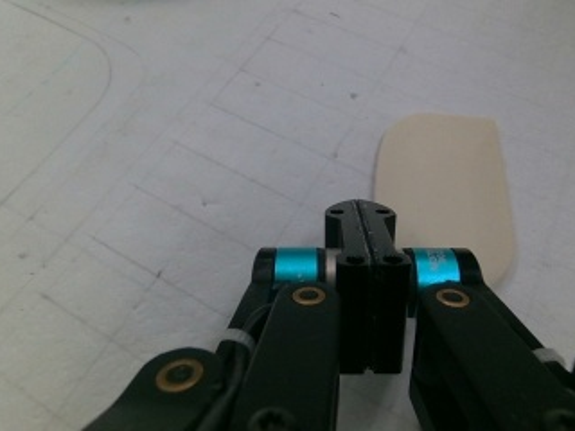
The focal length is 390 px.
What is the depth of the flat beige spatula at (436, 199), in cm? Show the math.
Physical span ≈ 4.5 cm
Edge pixels: (372, 199), (511, 199)
Apparent span = 511 - 372 = 139 px
Distance from the camera = focal length * physical span / apparent span = 390 * 4.5 / 139 = 12.6 cm
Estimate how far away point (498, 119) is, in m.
0.139
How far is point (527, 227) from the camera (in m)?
0.120
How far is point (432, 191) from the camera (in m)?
0.125
